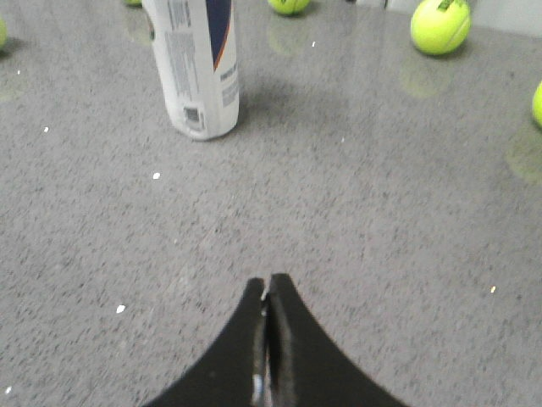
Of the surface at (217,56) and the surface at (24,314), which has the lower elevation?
the surface at (24,314)
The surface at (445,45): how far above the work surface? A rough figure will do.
around 2cm
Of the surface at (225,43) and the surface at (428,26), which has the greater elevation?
the surface at (225,43)
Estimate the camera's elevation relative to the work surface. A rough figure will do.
around 28cm
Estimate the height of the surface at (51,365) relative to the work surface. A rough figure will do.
around 0cm
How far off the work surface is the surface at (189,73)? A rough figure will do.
around 8cm
